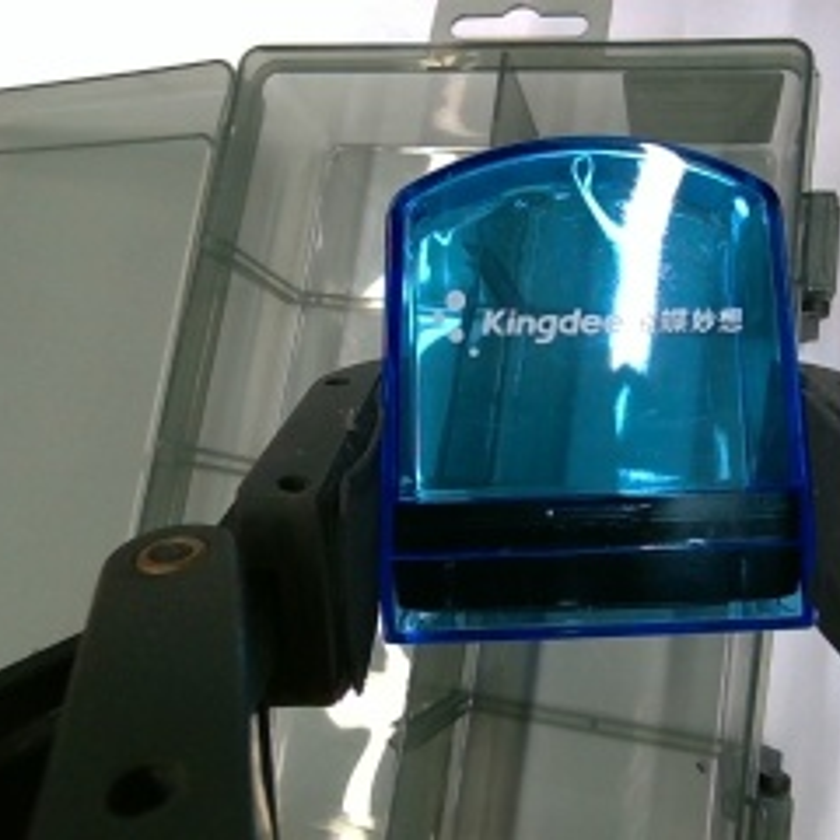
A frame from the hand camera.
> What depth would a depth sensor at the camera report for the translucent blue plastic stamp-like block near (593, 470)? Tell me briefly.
The translucent blue plastic stamp-like block near (593, 470) sits 0.083 m from the camera.
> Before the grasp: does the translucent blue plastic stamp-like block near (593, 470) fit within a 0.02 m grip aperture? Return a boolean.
False
